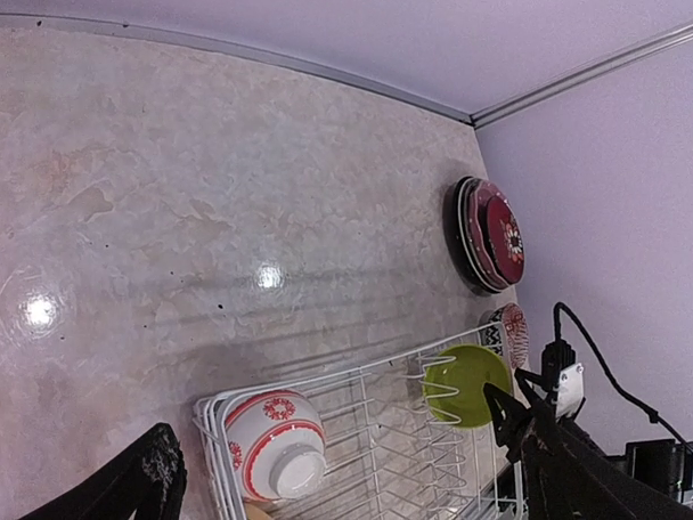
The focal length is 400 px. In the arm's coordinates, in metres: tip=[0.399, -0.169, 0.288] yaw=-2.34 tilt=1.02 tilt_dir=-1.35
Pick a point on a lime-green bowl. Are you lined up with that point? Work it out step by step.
Lime-green bowl: at (474, 366)
Going straight down, the gripper lands at: (128, 394)
Offset right in the picture ~ 0.377 m
Offset up in the picture ~ 0.031 m
Picture right, in the arm's axes = (cos(yaw), sin(yaw)) = (cos(-2.34), sin(-2.34)) = (-0.696, -0.718)
Picture up, in the arm's axes = (-sin(yaw), cos(yaw)) = (0.718, -0.696)
Move = offset right * picture right + offset up * picture up = 0.377 * (-0.696, -0.718) + 0.031 * (0.718, -0.696) = (-0.240, -0.292) m
New position = tip + move = (0.399, -0.169) + (-0.240, -0.292) = (0.159, -0.461) m
Length of the move = sqrt((-0.240)**2 + (-0.292)**2) = 0.378 m
Lined up (within 0.02 m)? 0.378 >= 0.02, so no
